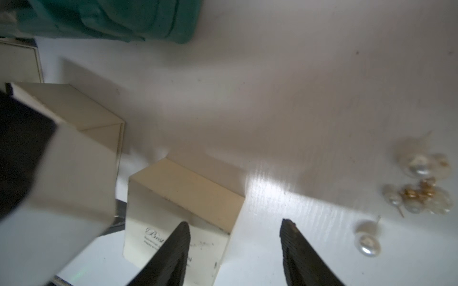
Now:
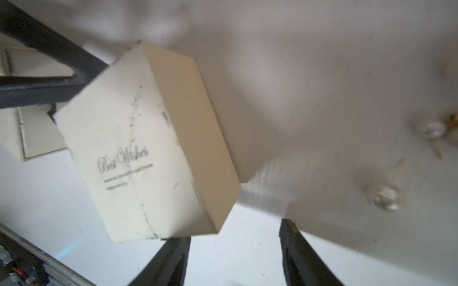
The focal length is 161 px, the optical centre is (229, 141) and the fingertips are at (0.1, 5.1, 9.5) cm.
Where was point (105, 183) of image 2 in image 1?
[144, 238]
